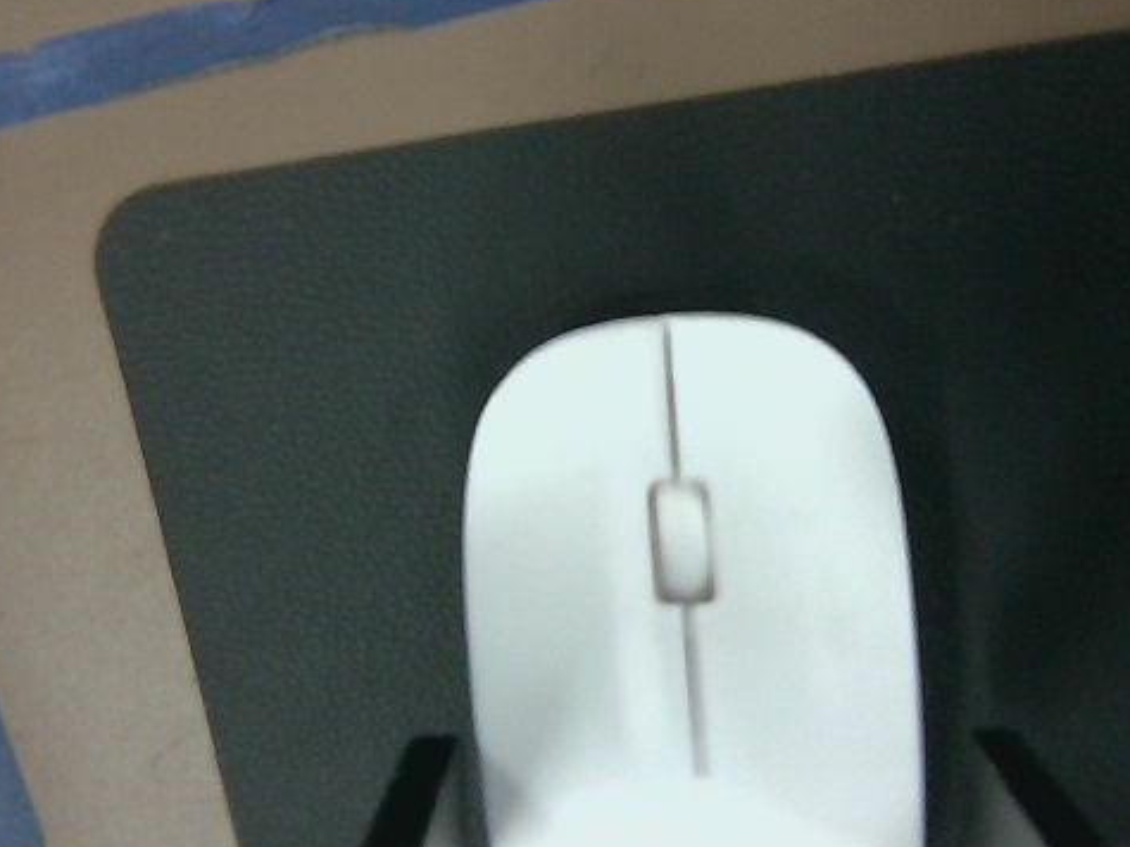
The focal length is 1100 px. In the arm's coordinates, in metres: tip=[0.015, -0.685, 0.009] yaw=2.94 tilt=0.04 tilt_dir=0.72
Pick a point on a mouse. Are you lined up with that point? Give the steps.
Mouse: at (695, 657)
Where the gripper would land: (712, 788)
Offset right in the picture ≈ -0.003 m
Offset up in the picture ≈ 0.025 m
Picture right, in the arm's axes = (cos(yaw), sin(yaw)) = (cos(2.94), sin(2.94)) = (-0.980, 0.200)
Picture up, in the arm's axes = (-sin(yaw), cos(yaw)) = (-0.200, -0.980)
Move = offset right × picture right + offset up × picture up = -0.003 × (-0.980, 0.200) + 0.025 × (-0.200, -0.980) = (-0.002, -0.025) m
New position = tip + move = (0.015, -0.685) + (-0.002, -0.025) = (0.013, -0.710) m
Distance to move = √((-0.002)² + (-0.025)²) = 0.025 m
Lined up (within 0.02 m)? 0.025 ≥ 0.02, so no
